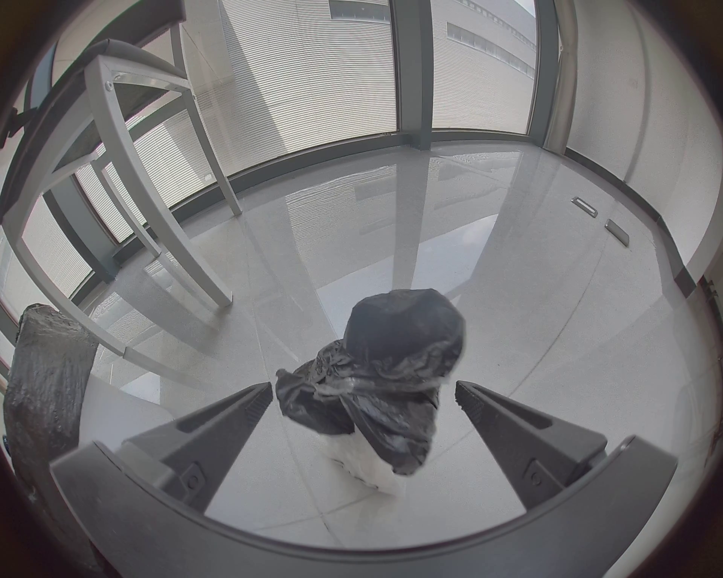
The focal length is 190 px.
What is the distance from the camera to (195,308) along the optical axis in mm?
311

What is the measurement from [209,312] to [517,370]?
49.4 centimetres

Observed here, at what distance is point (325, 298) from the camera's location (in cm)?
29.8

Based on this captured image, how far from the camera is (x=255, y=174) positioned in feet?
2.012

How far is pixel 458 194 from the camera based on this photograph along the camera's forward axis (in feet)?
1.550

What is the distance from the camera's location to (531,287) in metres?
0.268

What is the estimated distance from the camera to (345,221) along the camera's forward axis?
42.5 centimetres

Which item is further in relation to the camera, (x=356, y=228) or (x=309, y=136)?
(x=309, y=136)

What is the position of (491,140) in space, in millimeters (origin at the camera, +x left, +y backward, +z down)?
(-876, -956, -999)

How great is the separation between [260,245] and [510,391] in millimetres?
516

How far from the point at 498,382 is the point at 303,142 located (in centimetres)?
95.7

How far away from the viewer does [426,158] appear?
2.245 ft

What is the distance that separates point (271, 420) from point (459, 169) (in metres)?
0.855

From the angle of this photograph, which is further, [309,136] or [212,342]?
[309,136]

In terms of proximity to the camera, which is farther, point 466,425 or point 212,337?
point 212,337

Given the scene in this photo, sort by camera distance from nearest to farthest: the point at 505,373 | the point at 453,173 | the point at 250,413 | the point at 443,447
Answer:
the point at 250,413, the point at 443,447, the point at 505,373, the point at 453,173

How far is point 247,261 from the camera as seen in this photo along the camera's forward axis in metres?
0.377

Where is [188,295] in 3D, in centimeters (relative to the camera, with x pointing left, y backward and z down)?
(37.2, -33.4, 1.5)

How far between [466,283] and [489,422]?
26.3cm

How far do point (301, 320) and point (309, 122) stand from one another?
811 millimetres

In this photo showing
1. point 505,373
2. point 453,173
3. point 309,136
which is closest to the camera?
point 505,373

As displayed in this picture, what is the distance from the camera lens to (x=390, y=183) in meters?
0.539

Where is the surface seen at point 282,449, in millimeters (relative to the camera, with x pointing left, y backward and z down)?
(89, -171, 180)
